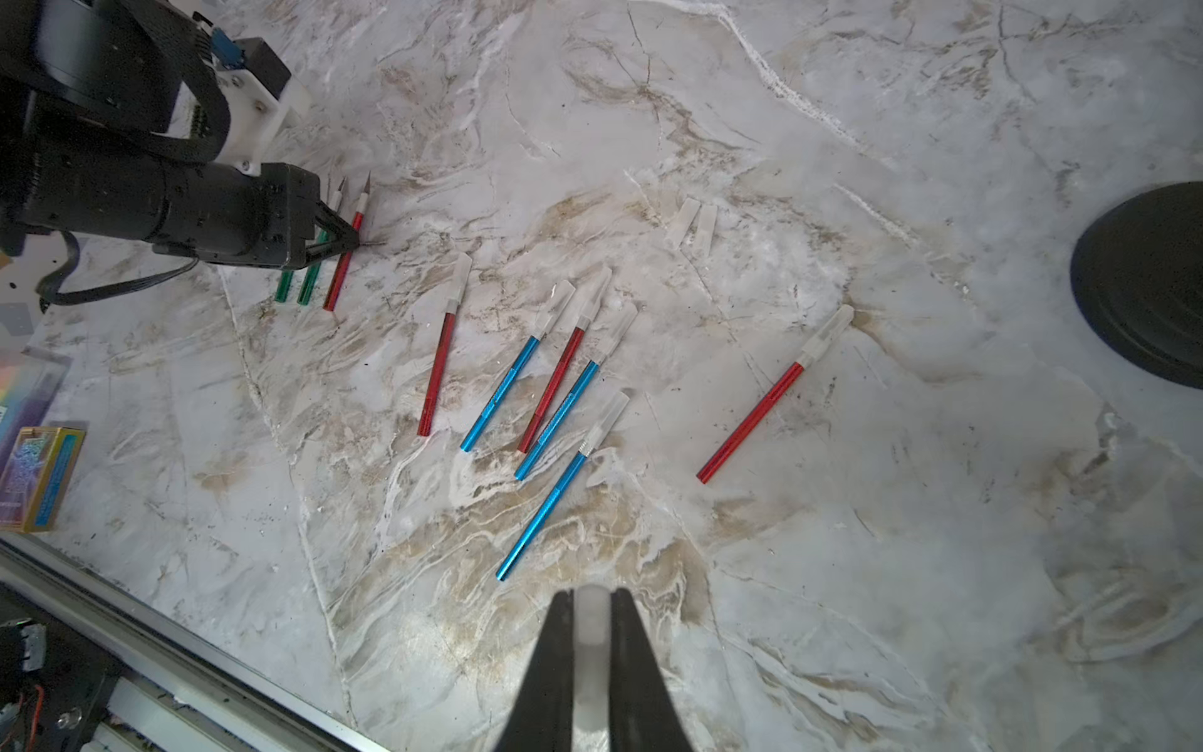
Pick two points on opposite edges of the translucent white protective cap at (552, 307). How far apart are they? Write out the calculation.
True size ≈ 4.8 cm
Endpoints: (535, 338), (568, 281)
Apparent size = √((568 - 535)² + (338 - 281)²) = 66 px
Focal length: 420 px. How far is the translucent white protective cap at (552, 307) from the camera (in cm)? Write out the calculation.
Distance = focal length × true size / apparent size = 420 × 4.8 / 66 = 30.5 cm
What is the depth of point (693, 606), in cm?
25.2
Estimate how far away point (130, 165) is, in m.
0.226
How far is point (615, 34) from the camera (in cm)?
40.1
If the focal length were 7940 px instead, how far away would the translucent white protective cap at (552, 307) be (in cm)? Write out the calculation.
Distance = focal length × true size / apparent size = 7940 × 4.8 / 66 = 577.5 cm
